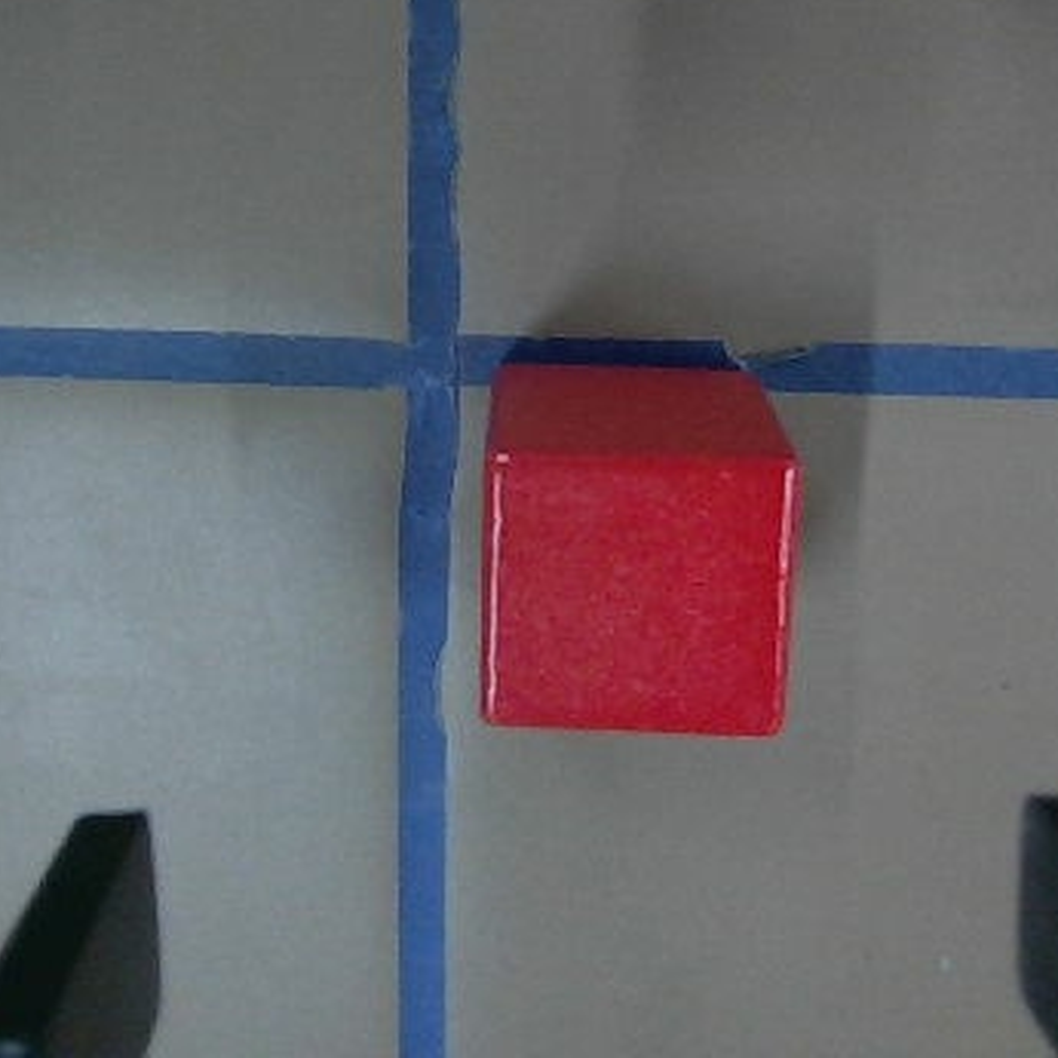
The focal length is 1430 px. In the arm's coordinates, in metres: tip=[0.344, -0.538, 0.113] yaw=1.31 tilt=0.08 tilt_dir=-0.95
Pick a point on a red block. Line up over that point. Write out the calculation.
Red block: pixel (639, 538)
Where the gripper would land: (570, 614)
Gap right in the image ≈ 0.010 m
Gap up in the image ≈ 0.013 m
Image right, in the arm's axes = (cos(yaw), sin(yaw)) = (cos(1.31), sin(1.31)) = (0.258, 0.966)
Image up, in the arm's axes = (-sin(yaw), cos(yaw)) = (-0.966, 0.258)
Move = gap right · image right + gap up · image up = 0.010 · (0.258, 0.966) + 0.013 · (-0.966, 0.258) = (-0.010, 0.013) m
Goal = tip + move = (0.344, -0.538) + (-0.010, 0.013) = (0.334, -0.525) m
Distance to move = √((-0.010)² + 0.013²) = 0.016 m
Already lined up (within 0.02 m)? 0.016 < 0.02, so yes
